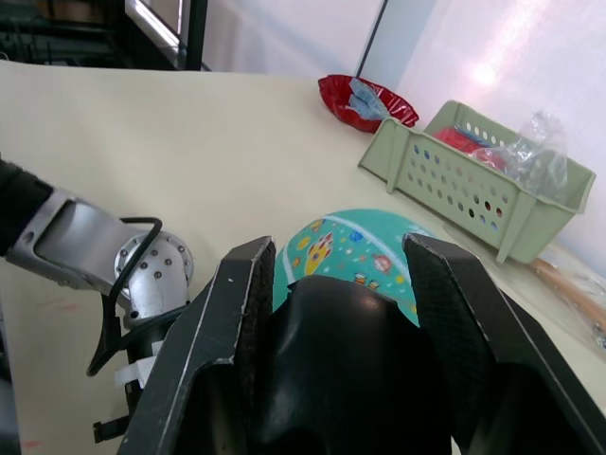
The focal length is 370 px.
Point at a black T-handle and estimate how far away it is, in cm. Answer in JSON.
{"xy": [349, 369], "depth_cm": 6.7}
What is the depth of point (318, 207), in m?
0.534
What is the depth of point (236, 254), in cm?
8.1
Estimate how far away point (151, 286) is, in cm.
26.7
